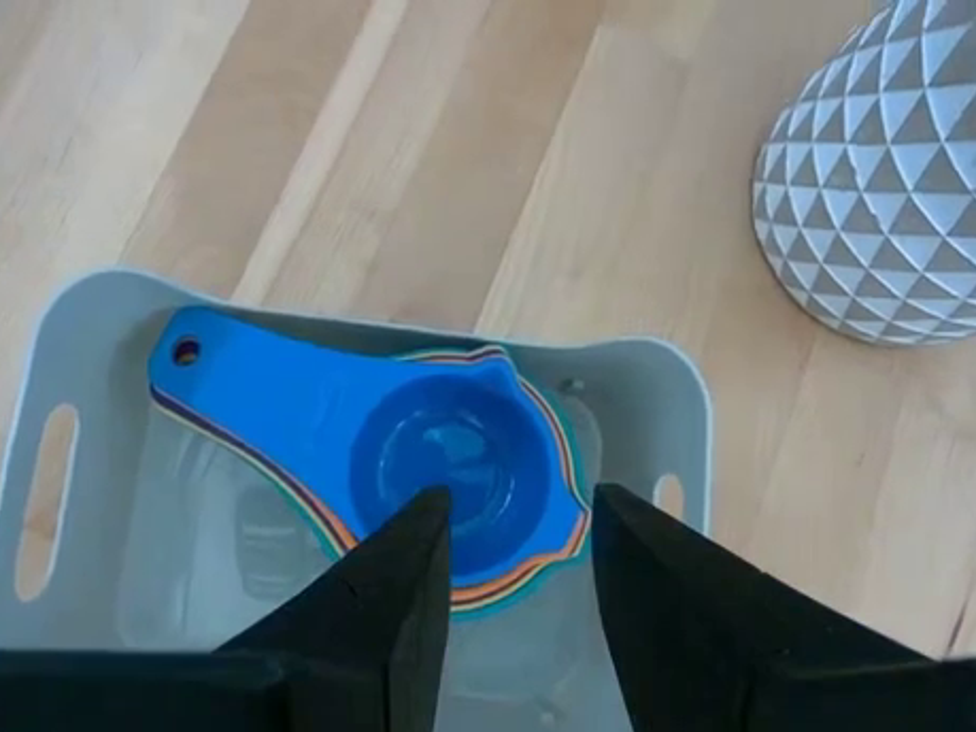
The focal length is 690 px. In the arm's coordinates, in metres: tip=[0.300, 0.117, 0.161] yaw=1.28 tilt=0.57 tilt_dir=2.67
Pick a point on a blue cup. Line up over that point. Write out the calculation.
Blue cup: at (449, 445)
Where the gripper would land: (432, 525)
Offset right in the picture: about 0.000 m
Offset up in the picture: about 0.023 m
Picture right, in the arm's axes = (cos(yaw), sin(yaw)) = (cos(1.28), sin(1.28)) = (0.287, 0.958)
Picture up, in the arm's axes = (-sin(yaw), cos(yaw)) = (-0.958, 0.287)
Move = offset right * picture right + offset up * picture up = 0.000 * (0.287, 0.958) + 0.023 * (-0.958, 0.287) = (-0.022, 0.007) m
Goal = tip + move = (0.300, 0.117) + (-0.022, 0.007) = (0.278, 0.124) m
Length of the move = sqrt((-0.022)^2 + 0.007^2) = 0.023 m
Lined up already (within 0.02 m)? 0.023 >= 0.02, so no
